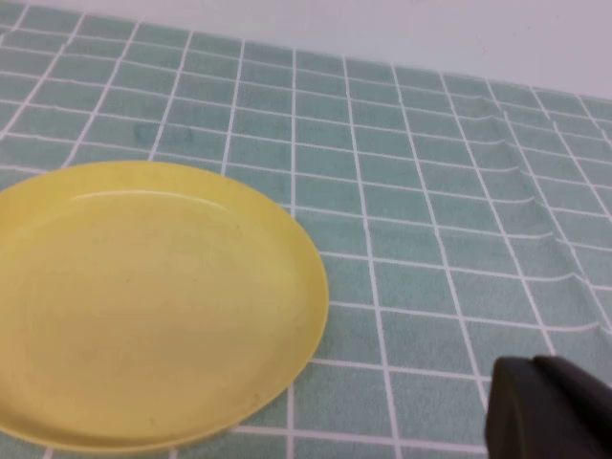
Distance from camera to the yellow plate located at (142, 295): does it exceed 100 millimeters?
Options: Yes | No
Yes
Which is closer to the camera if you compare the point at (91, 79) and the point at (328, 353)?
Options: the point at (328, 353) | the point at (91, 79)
the point at (328, 353)
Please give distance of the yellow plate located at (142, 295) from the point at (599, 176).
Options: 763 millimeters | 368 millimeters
368 millimeters
